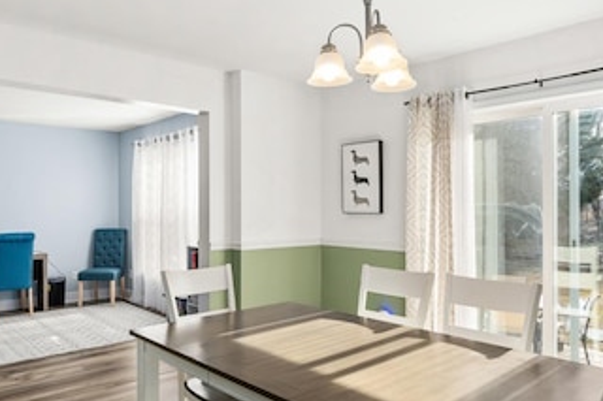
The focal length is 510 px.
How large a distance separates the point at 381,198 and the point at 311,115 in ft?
3.50

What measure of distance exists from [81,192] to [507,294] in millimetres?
6427

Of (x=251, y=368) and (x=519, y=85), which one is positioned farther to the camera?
(x=519, y=85)

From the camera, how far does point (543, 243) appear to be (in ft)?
11.0

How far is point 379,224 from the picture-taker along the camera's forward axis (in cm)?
433

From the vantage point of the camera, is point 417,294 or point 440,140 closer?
point 417,294

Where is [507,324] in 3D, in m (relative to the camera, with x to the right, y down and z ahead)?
(1.46, 0.88, 3.67)

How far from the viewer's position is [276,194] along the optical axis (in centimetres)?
446

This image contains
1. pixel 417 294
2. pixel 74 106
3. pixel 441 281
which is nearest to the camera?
pixel 417 294

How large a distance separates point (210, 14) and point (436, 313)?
2.63m

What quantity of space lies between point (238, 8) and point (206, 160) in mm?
1570

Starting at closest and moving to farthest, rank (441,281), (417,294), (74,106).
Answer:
(417,294) < (441,281) < (74,106)

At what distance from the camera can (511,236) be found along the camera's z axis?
11.6 feet

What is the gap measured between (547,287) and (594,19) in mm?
1668

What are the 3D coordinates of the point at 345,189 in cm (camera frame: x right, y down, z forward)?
(39, -10, 456)

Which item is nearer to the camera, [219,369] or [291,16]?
[219,369]

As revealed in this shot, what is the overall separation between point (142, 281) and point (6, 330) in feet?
5.66

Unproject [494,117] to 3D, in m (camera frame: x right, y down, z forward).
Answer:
(1.35, -0.58, 3.61)

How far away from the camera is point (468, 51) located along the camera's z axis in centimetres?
373

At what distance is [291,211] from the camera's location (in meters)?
4.58

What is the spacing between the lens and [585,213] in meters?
3.19

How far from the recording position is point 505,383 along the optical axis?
1.58m

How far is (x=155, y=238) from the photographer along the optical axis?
6.49 metres
